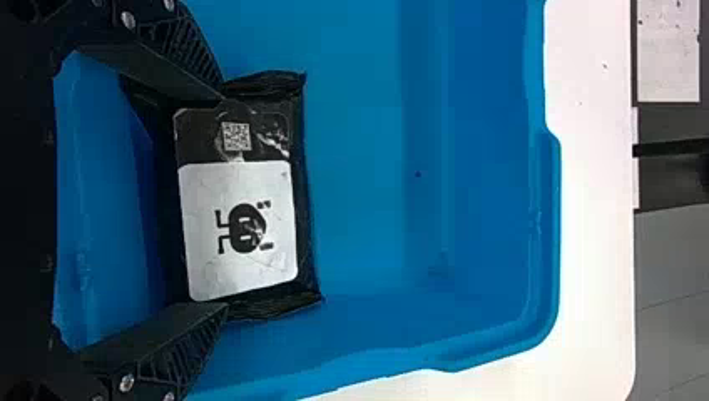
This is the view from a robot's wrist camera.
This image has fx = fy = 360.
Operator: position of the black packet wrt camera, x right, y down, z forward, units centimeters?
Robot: -5.9, -2.9, 17.7
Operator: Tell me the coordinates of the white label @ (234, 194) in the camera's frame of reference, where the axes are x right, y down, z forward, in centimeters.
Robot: -6.1, -0.2, 17.7
